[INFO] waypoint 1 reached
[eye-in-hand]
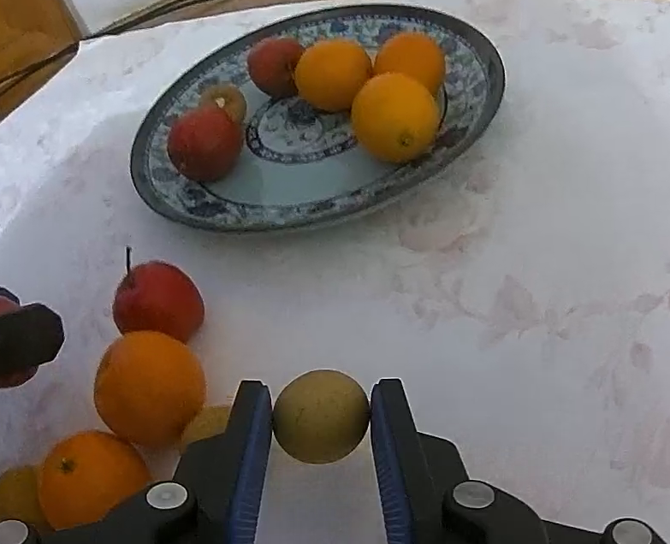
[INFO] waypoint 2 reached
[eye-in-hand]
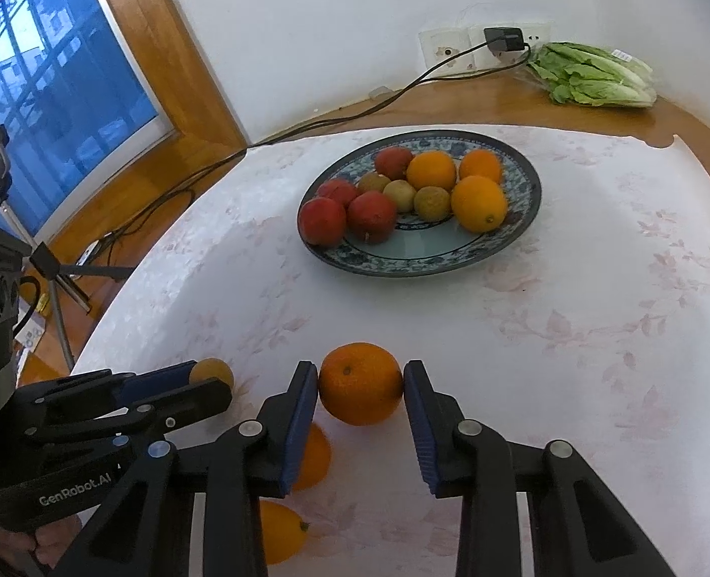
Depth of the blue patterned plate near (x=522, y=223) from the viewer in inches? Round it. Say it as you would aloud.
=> six inches
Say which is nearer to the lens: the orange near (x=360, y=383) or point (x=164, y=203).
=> the orange near (x=360, y=383)
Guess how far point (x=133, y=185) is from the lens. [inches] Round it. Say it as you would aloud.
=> eighteen inches
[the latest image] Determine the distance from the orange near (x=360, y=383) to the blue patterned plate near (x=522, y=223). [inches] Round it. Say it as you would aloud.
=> five inches
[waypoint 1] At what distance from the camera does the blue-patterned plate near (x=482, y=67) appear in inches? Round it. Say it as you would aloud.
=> nine inches
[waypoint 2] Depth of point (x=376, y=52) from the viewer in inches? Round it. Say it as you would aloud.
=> sixteen inches
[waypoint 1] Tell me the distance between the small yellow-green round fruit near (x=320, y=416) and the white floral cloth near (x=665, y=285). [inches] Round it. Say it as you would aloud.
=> five inches
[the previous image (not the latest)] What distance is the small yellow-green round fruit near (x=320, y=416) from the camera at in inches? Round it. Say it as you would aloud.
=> five inches
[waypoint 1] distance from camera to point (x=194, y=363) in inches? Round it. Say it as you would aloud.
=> six inches
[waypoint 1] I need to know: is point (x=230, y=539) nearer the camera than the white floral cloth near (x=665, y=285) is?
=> yep
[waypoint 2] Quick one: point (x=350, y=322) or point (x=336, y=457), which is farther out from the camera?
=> point (x=350, y=322)
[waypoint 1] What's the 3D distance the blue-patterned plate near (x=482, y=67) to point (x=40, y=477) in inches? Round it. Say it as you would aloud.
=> nine inches
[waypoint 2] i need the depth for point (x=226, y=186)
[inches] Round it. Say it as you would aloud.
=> fourteen inches
